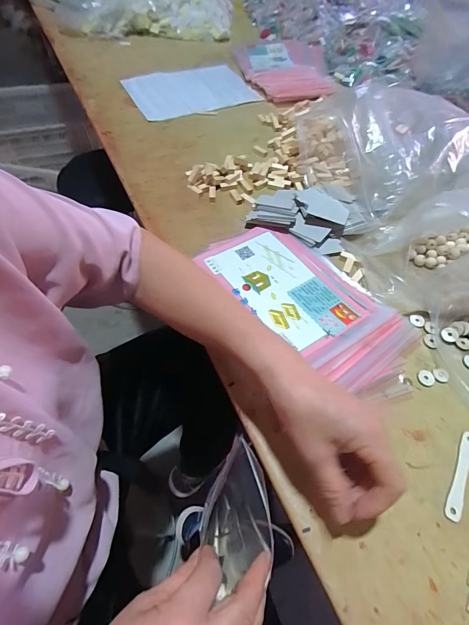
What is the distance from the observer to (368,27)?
92.3 centimetres

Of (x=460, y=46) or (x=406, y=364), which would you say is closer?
(x=406, y=364)

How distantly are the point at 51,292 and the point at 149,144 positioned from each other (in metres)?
0.461

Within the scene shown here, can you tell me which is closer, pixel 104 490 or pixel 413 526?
pixel 413 526

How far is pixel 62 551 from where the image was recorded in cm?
32.1

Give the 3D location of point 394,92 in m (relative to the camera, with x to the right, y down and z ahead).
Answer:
(0.272, -0.373, 0.548)

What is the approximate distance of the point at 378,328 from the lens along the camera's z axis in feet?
1.341

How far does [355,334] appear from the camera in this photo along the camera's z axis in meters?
0.410

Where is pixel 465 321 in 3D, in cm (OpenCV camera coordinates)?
(30.4, 1.1, 43.2)

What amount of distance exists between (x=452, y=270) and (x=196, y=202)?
0.409 metres

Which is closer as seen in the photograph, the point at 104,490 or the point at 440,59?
the point at 104,490

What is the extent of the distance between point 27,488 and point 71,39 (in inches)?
43.71

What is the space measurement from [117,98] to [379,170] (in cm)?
60.8

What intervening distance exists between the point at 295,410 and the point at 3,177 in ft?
0.983

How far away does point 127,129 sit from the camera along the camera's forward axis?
693 millimetres

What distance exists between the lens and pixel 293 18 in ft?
3.302

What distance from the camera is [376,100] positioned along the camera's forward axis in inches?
20.19

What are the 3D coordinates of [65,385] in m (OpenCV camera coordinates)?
(-0.165, 0.071, 0.349)

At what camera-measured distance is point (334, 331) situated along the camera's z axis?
0.420 m

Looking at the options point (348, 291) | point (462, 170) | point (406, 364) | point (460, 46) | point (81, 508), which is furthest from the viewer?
point (460, 46)

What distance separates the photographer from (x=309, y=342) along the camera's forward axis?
1.350 ft

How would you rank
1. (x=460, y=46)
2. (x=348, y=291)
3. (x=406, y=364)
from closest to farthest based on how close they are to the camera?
1. (x=406, y=364)
2. (x=348, y=291)
3. (x=460, y=46)

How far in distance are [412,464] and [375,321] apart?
164mm
